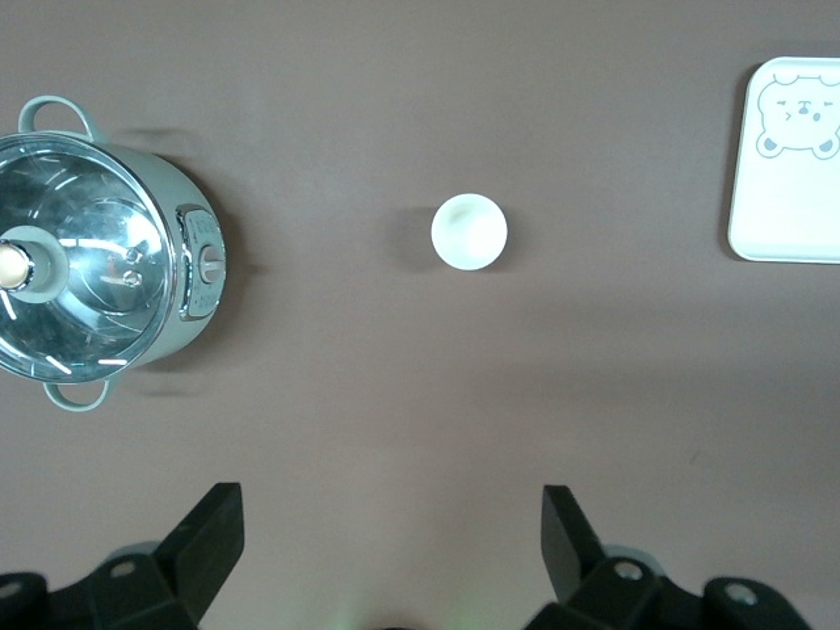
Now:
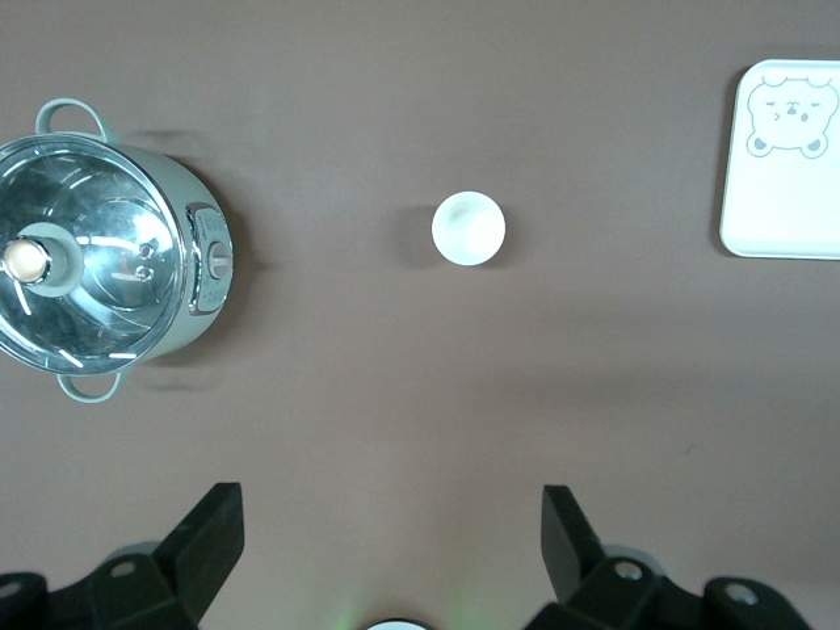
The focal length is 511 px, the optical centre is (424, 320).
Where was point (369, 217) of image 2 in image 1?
[366, 218]
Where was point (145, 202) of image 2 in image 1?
[134, 203]
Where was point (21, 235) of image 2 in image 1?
[3, 239]
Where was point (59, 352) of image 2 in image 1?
[46, 359]
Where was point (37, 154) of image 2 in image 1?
[20, 154]
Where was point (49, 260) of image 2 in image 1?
[31, 265]
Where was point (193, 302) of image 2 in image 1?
[184, 307]
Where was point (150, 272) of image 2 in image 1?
[138, 277]
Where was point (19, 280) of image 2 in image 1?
[1, 286]
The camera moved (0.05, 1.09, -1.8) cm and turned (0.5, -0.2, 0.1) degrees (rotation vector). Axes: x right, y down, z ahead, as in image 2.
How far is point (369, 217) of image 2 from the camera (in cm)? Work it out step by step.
Same point in image 1: (366, 218)
Lens distortion: small
Corrected for the turn = (366, 218) rotated by (-0.5, 0.2, -0.1) degrees = (368, 223)
Shift in y = 223 - 217 = 6 px, too small to triangulate
Depth by eye ≈ 62.4 cm
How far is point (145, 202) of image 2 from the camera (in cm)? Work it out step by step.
Same point in image 1: (134, 203)
Lens distortion: small
Corrected for the turn = (134, 203) rotated by (-0.5, 0.2, -0.1) degrees = (137, 208)
Shift in x = 137 - 145 = -8 px, too small to triangulate
Depth by eye ≈ 56.1 cm
